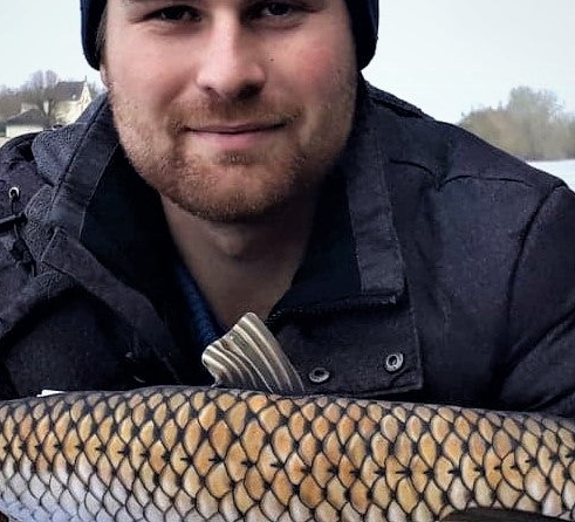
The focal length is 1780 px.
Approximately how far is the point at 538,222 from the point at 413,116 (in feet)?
1.36

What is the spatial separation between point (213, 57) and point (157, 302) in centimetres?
41

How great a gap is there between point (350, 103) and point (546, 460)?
993mm

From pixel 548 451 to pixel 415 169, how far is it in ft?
3.32

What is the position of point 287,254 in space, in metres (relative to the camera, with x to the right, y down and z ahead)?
(0.00, -0.01, 2.78)

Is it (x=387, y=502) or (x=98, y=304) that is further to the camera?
(x=98, y=304)

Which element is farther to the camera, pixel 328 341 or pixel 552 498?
pixel 328 341

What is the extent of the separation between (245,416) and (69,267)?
732 mm

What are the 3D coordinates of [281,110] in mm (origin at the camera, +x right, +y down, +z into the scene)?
(-8, -217, 2575)

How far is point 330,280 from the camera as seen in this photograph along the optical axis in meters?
2.57

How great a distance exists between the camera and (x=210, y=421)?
195 cm

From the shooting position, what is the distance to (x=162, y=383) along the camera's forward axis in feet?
8.74

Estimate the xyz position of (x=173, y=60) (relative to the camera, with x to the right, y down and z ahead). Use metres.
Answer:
(-0.16, -0.29, 2.56)

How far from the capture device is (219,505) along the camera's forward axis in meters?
1.92

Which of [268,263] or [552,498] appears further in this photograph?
[268,263]

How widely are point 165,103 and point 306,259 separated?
1.01 ft

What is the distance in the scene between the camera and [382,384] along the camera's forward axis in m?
2.51

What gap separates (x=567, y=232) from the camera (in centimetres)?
268

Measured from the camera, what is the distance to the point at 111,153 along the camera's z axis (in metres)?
2.78

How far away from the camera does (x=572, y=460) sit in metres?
1.87

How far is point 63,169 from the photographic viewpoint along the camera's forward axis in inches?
109
